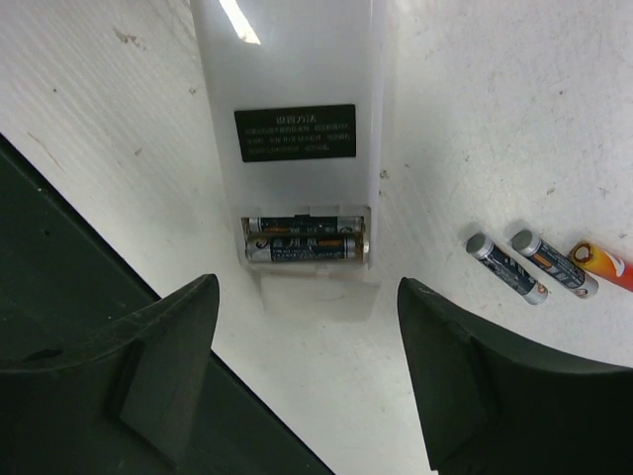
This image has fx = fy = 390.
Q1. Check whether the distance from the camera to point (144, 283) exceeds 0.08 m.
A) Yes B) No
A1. A

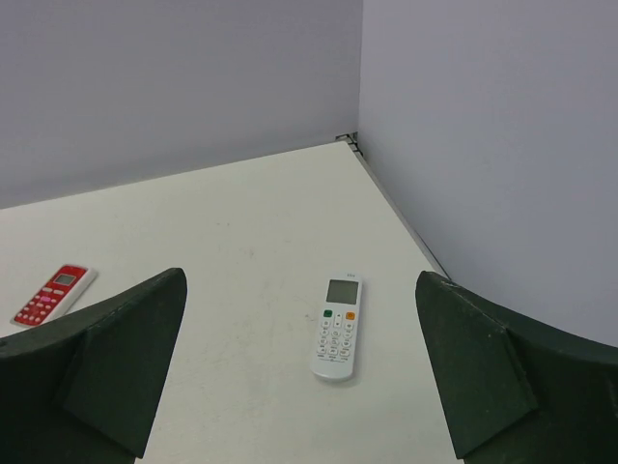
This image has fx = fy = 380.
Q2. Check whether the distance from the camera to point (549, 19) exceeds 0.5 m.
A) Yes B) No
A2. B

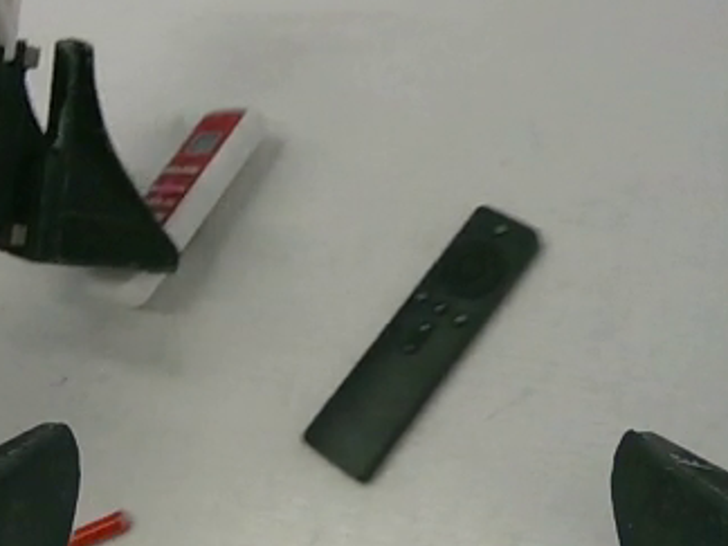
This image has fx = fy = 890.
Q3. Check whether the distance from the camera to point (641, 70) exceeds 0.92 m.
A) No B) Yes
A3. A

